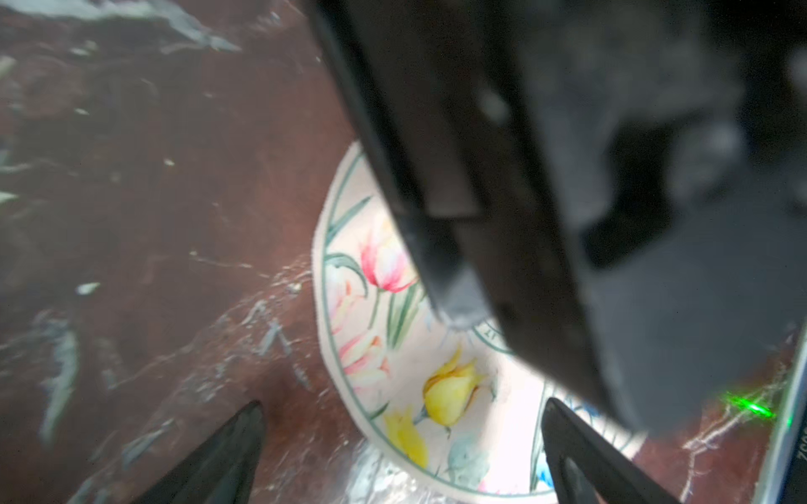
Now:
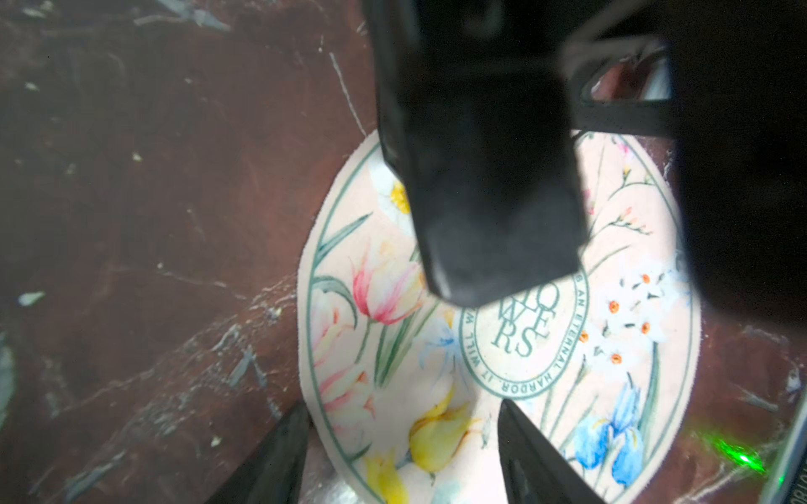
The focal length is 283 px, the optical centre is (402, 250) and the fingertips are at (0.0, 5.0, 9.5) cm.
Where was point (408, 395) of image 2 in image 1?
[419, 355]
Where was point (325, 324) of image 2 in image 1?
[339, 296]
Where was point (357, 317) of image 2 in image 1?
[367, 287]
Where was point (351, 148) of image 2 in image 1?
[350, 141]
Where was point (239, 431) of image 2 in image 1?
[271, 395]
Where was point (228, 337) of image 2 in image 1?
[255, 311]
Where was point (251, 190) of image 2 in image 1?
[267, 183]
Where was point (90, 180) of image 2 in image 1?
[131, 185]
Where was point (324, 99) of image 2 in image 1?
[325, 100]
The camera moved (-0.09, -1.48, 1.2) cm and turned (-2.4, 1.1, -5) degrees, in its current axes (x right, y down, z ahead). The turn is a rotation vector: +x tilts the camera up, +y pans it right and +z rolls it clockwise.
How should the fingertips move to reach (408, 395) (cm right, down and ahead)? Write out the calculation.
Same point in image 1: (419, 355)
Lens distortion: small
Without the rotation = (419, 355) rotated by (2.4, -1.1, 5) degrees = (405, 342)
Parallax in y = 342 − 395 = -53 px
Pixels from centre = 342 − 250 = 92 px
Depth = (focal length × move down − pixels from centre × move ahead) ÷ parallax = (283 × (-1.48) − 92 × 1.2) ÷ (-53) = (-418.84 − 110.4) ÷ (-53) = -529.24 ÷ (-53) = 10.0 cm
Right of the camera ≈ 0.2 cm
Down from the camera ≈ 4.8 cm
From the fingertips = (right, down, depth) − fingertips = (0.2, 4.8, 10.0) − (0.0, 5.0, 9.5) = (0.2, -0.2, 0.5) cm
Would the fingertips close on that exact spot? maybe
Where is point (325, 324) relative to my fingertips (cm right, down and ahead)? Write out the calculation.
Same point in image 1: (339, 296)
Lens distortion: small
Without the rotation = (339, 296) rotated by (2.4, -1.1, 5) degrees = (330, 278)
Parallax in y = 278 − 324 = -46 px
Pixels from centre = 278 − 250 = 28 px
Depth = (focal length × move down − pixels from centre × move ahead) ÷ parallax = (283 × (-1.48) − 28 × 1.2) ÷ (-46) = (-418.84 − 33.6) ÷ (-46) = -452.44 ÷ (-46) = 9.8 cm
Right of the camera ≈ -2.7 cm
Down from the camera ≈ 2.4 cm
From the fingertips = (right, down, depth) − fingertips = (-2.7, 2.4, 9.8) − (0.0, 5.0, 9.5) = (-2.7, -2.6, 0.3) cm
Would the fingertips close on that exact spot? no
